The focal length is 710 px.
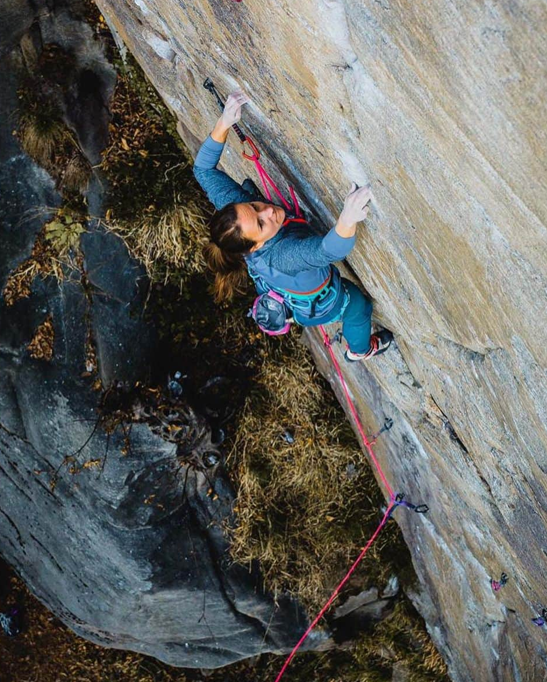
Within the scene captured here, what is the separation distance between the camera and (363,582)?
645 centimetres

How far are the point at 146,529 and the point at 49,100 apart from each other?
11.2 ft

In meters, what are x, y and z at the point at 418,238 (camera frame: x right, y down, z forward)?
(0.55, -0.39, 2.71)

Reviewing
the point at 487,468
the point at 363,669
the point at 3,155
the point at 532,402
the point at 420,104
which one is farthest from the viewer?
the point at 363,669

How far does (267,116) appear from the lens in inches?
135

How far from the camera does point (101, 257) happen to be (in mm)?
5588

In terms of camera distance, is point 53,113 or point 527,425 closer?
point 527,425

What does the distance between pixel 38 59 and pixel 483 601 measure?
5188 mm

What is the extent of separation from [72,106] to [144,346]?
6.59 feet

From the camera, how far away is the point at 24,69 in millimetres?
5513

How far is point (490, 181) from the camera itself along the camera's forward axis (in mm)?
2019

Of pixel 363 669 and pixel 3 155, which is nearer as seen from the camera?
pixel 3 155

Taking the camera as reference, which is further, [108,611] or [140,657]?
[140,657]

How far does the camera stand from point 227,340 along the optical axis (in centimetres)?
605

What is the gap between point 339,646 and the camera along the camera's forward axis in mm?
6608

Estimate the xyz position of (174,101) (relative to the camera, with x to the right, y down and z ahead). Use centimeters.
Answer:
(-73, -177, 525)

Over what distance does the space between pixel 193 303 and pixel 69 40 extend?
2.30 m

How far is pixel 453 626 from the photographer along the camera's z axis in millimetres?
5673

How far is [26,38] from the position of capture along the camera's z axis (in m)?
5.46

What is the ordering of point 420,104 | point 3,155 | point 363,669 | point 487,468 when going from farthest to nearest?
point 363,669 > point 3,155 > point 487,468 > point 420,104

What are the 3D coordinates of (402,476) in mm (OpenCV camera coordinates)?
(958, 1007, 5260)

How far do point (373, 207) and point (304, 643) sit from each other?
4651 mm

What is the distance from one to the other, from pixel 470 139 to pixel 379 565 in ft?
16.9
